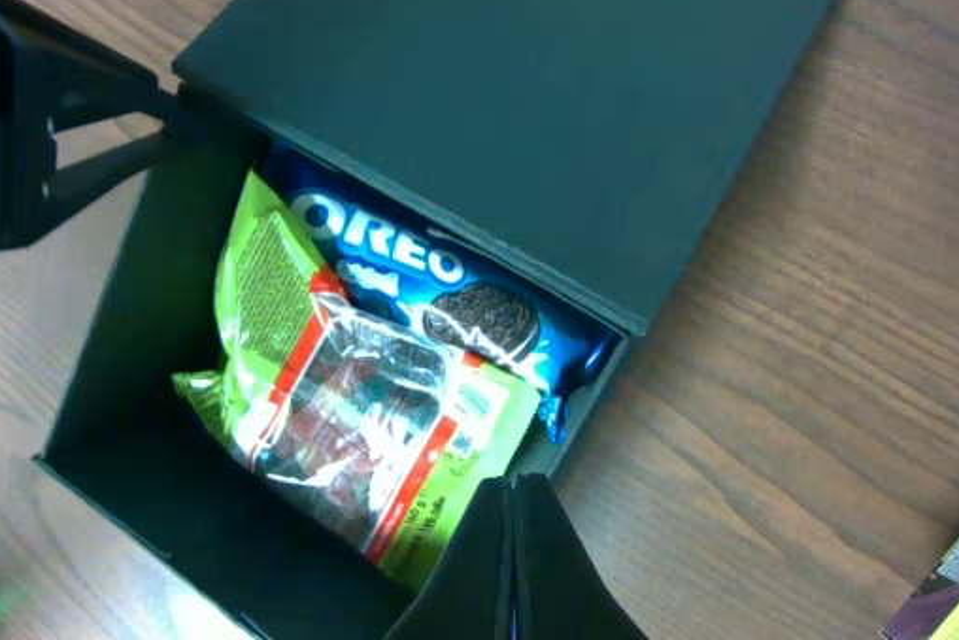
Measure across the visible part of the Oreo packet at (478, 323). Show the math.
Actual size ≈ 14.4 cm
Edge pixels: (295, 213), (580, 384)
Apparent size = √((580 − 295)² + (384 − 213)²) = 332 px
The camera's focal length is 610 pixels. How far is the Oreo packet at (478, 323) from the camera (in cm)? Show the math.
Distance from the camera = focal length × actual size / apparent size = 610 × 14.4 / 332 = 26.5 cm
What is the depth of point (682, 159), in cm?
21.0
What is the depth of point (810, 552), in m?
0.256
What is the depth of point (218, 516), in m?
0.283
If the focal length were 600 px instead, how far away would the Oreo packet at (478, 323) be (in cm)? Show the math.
Distance from the camera = focal length × actual size / apparent size = 600 × 14.4 / 332 = 26.0 cm
